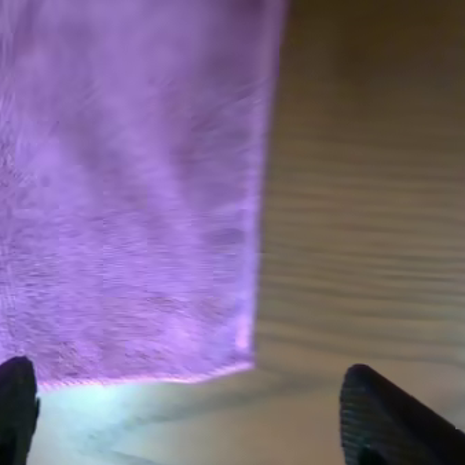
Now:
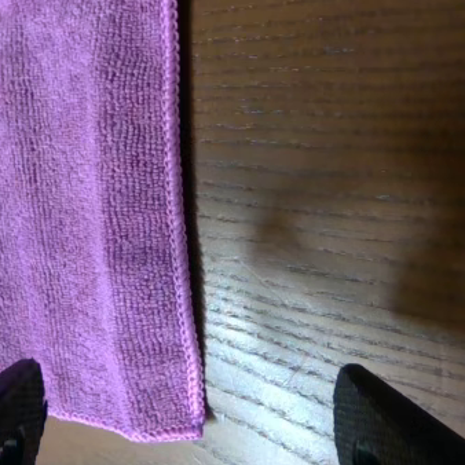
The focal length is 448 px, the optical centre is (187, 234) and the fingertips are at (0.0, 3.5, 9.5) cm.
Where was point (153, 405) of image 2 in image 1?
[212, 351]
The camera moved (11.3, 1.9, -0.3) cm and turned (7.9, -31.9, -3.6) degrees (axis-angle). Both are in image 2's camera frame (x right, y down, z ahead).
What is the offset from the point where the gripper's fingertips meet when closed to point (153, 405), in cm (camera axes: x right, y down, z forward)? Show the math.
Match in image 1: (212, 351)
Lens distortion: small
Corrected for the turn = (212, 351) rotated by (-7.9, 31.9, 3.6) degrees = (499, 467)
Shift in x = 499 - 153 = 346 px
Pixels from centre = 499 - 187 = 312 px
Depth = (focal length × move right - pixels from centre × move ahead) / shift = (448 × 11.3 - 312 × (-0.3)) / 346 = (5062.4 - (-93.6)) / 346 = 5156 / 346 = 14.9 cm
Right of the camera = (x - centre x) × depth / focal length = (153 - 187) × 14.9 / 448 = -1.1 cm
Down from the camera = (y - centre y) × depth / focal length = (405 - 234) × 14.9 / 448 = 5.7 cm
Offset = (right, down, depth) - fingertips = (-1.1, 5.7, 14.9) - (0.0, 3.5, 9.5) = (-1.1, 2.2, 5.4) cm
Between the fingers? no
